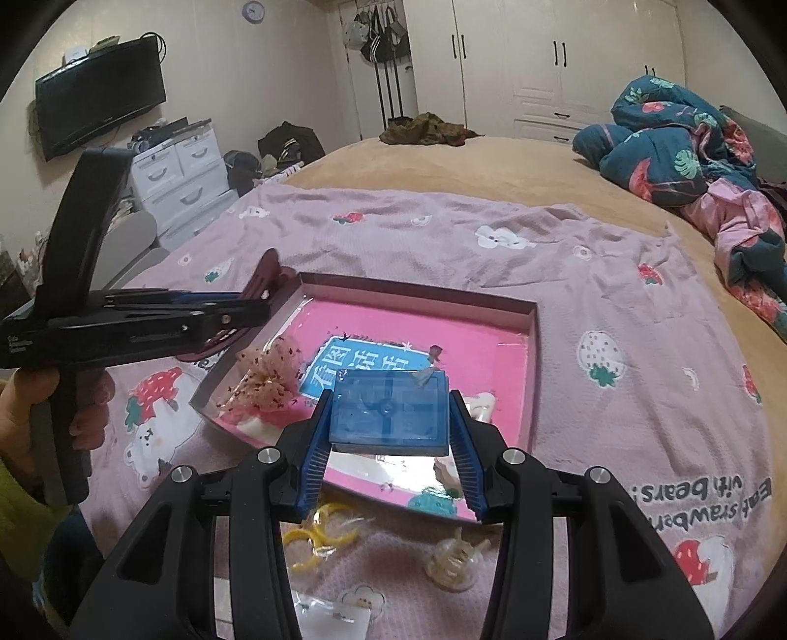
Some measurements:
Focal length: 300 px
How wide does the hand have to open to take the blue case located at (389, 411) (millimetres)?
42
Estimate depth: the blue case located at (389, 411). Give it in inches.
4.1
